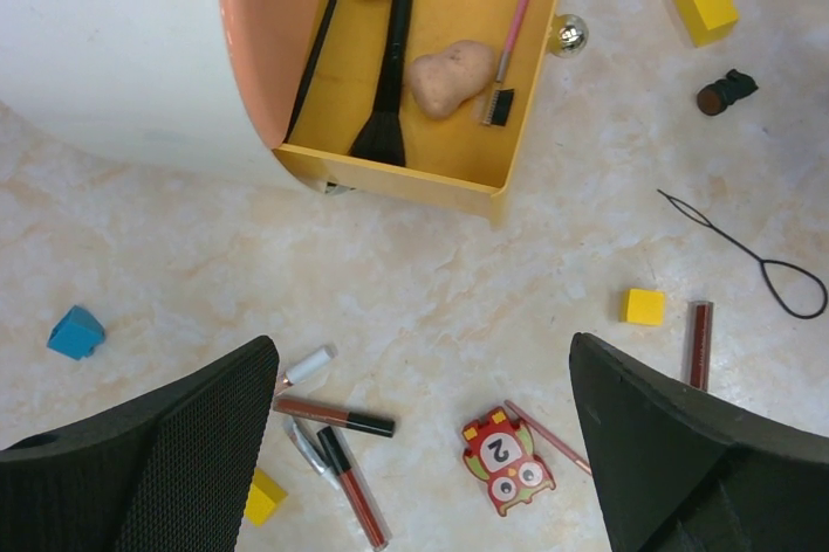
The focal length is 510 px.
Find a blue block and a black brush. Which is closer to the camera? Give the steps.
Blue block: pixel (74, 338), depth: about 44.0 cm
Black brush: pixel (378, 145), depth: about 31.7 cm
Depths: 31.7 < 44.0
Answer: black brush
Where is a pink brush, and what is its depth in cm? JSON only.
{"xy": [502, 98], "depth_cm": 31.7}
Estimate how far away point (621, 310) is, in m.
0.393
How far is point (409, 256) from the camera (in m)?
0.425
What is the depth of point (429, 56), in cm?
29.7
